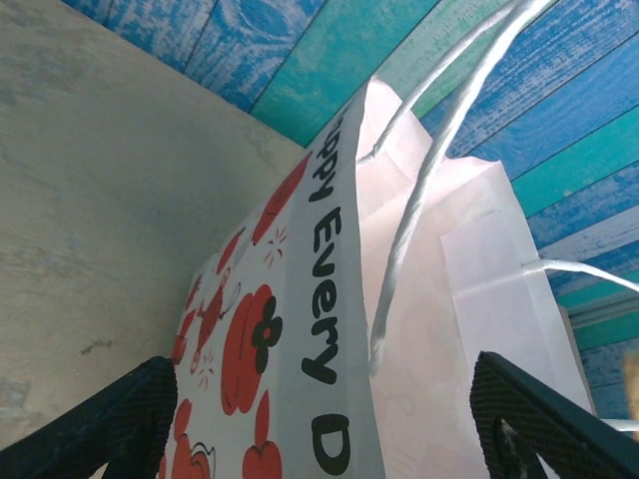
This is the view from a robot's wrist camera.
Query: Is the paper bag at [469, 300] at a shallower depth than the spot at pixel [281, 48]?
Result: Yes.
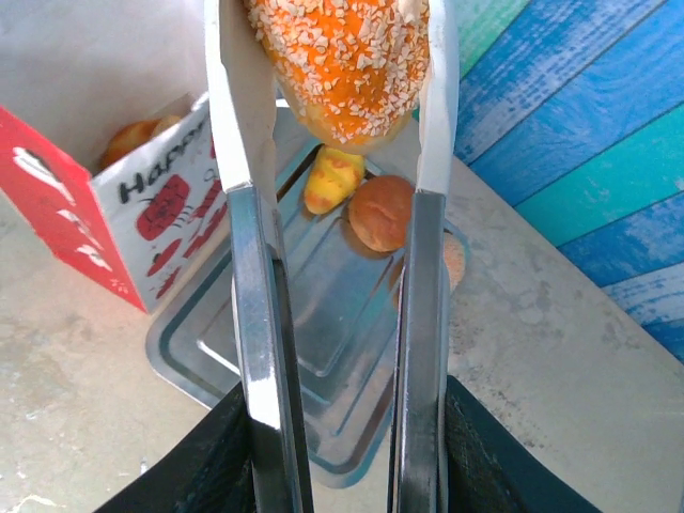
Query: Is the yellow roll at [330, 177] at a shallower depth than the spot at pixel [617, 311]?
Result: Yes.
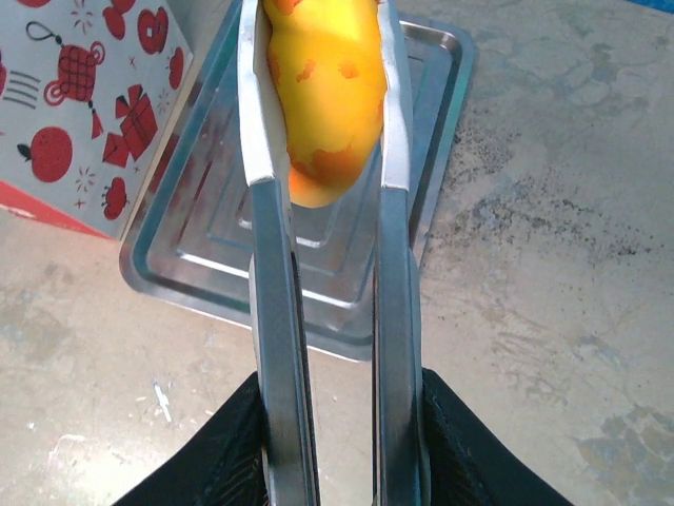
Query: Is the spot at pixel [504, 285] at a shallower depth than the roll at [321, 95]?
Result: No.
